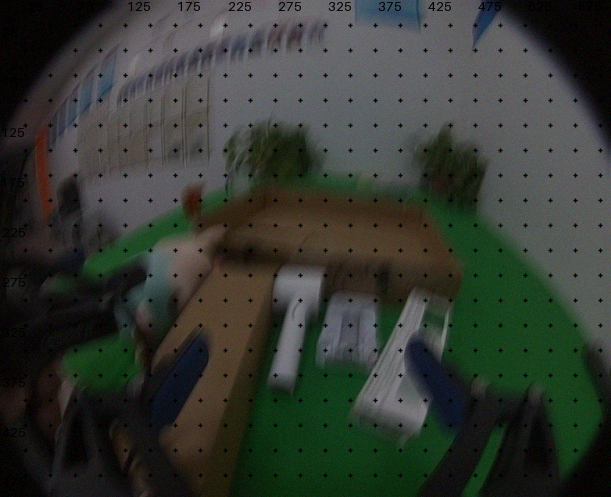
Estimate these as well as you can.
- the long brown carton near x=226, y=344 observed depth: 17.9 centimetres.
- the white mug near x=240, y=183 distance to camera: 84.6 centimetres.
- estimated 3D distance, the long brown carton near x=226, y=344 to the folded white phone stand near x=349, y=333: 13.0 centimetres.
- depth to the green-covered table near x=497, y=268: 42.6 centimetres.
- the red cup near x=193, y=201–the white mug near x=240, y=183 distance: 25.9 centimetres.
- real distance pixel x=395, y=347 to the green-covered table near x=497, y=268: 43.5 centimetres.
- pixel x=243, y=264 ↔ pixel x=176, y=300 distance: 12.1 centimetres.
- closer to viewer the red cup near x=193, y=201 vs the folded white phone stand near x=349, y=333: The folded white phone stand.
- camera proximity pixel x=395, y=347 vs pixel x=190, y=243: Pixel x=395, y=347.
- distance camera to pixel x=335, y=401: 19.2 centimetres.
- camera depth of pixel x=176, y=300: 21.7 centimetres.
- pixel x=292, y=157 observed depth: 103.4 centimetres.
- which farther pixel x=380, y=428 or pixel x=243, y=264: Pixel x=243, y=264.
